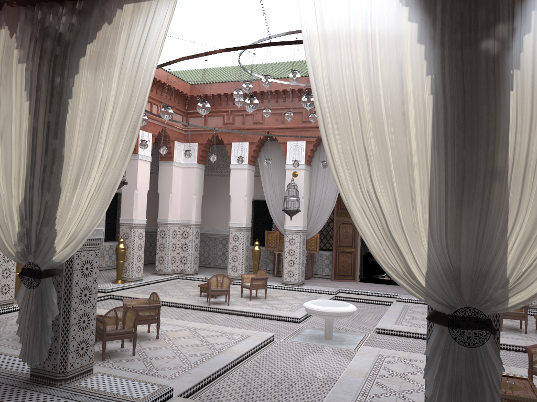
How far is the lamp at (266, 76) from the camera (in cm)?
328.3
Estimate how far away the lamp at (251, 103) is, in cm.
411.8
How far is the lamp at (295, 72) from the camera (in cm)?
315.2
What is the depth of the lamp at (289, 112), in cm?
438.5
